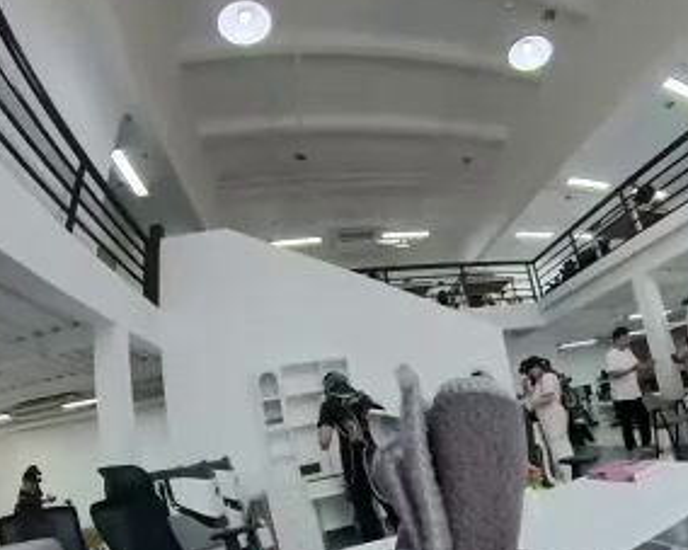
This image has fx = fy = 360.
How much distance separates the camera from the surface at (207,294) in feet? 14.2 ft.
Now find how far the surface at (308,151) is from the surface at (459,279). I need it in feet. 12.1 ft.
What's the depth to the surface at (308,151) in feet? 23.9 ft.
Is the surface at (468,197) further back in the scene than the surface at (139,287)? Yes.
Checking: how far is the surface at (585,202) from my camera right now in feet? 24.9 ft.
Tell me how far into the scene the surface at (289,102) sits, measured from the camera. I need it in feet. 20.9 ft.
